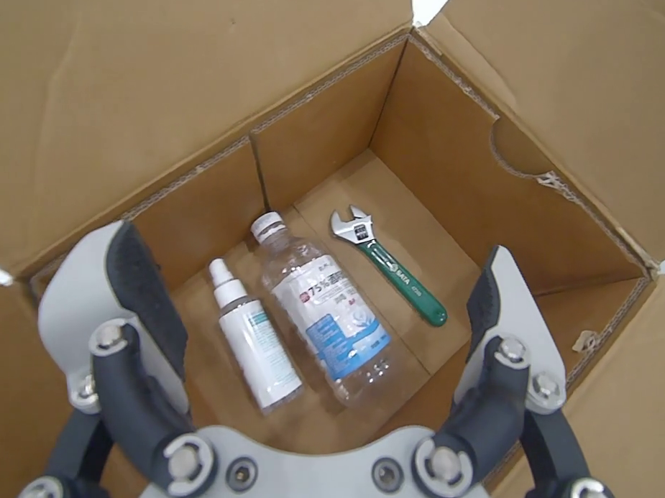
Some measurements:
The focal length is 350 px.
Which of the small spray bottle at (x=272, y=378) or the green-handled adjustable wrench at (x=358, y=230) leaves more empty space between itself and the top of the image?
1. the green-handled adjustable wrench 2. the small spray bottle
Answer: 2. the small spray bottle
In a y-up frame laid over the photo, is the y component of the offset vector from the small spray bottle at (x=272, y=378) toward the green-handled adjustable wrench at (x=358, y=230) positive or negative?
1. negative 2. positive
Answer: 2. positive
